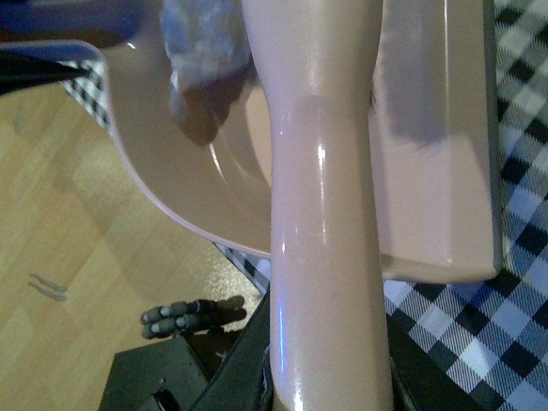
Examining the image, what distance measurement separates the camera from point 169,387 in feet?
1.835

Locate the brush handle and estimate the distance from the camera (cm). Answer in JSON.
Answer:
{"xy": [325, 259], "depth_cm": 7.2}

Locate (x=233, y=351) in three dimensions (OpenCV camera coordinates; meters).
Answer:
(-0.008, 0.029, 0.073)

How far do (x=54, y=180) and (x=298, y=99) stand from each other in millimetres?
1161

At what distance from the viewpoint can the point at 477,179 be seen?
0.475 feet

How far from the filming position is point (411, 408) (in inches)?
2.42

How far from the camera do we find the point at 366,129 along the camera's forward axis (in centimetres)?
8.6

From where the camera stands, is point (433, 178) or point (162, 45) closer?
point (433, 178)

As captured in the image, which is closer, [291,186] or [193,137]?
[291,186]

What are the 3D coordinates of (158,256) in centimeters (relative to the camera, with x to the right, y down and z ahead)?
(-26.3, 11.6, 85.8)

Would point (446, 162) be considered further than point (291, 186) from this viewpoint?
Yes

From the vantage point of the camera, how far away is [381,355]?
0.071 metres

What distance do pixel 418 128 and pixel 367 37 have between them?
82mm

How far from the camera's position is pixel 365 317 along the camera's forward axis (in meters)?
0.070

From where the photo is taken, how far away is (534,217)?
14.1 centimetres

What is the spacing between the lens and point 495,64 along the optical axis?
0.520 ft

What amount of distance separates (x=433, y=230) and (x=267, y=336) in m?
0.098

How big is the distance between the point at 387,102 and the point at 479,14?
52 mm
